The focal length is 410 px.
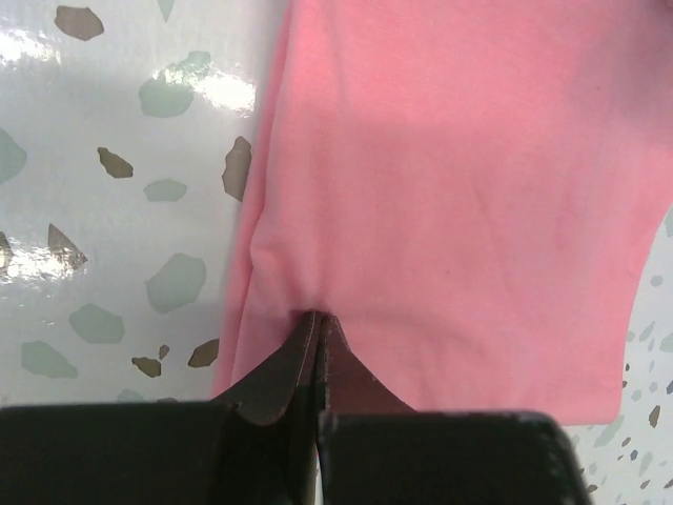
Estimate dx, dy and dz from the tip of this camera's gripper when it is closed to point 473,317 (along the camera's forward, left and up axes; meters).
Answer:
(0.024, -0.063, -0.001)

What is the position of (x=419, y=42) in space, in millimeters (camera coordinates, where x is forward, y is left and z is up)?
(137, -25, 72)

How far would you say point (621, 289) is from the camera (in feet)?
0.680

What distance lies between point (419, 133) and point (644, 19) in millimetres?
113

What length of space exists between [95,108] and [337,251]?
0.274 feet

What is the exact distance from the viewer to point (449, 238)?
16.1 centimetres

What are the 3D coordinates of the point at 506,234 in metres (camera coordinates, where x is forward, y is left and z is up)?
(0.170, -0.068, 0.009)

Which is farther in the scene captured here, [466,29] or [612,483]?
[612,483]

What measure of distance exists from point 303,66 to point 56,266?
0.093m

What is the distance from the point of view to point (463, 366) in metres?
0.178

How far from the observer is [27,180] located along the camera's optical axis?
0.108 meters

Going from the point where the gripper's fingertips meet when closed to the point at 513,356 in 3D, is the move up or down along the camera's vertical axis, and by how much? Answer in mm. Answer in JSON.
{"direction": "down", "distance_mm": 22}

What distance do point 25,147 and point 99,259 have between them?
0.112ft

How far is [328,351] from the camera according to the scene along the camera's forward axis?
0.342ft

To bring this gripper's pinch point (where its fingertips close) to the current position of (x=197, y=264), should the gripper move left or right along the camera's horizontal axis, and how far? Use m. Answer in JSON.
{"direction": "left", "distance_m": 0.039}

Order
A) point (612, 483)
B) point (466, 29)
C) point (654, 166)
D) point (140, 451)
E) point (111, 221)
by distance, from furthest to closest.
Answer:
1. point (612, 483)
2. point (654, 166)
3. point (466, 29)
4. point (111, 221)
5. point (140, 451)

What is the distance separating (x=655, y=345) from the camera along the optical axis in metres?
0.256

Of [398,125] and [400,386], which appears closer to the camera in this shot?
[398,125]

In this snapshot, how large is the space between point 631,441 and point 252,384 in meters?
0.307

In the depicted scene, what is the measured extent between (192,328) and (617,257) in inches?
7.78

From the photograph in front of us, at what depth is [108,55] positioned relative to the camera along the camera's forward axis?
107 millimetres

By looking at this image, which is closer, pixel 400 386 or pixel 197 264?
pixel 197 264

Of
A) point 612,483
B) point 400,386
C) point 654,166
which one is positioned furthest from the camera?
point 612,483

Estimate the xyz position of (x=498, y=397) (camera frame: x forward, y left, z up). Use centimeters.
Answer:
(19.1, -7.3, -6.6)

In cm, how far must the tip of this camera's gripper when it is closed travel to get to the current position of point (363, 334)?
1.9

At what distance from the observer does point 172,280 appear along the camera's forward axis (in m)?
0.130

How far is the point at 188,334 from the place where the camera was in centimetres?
13.6
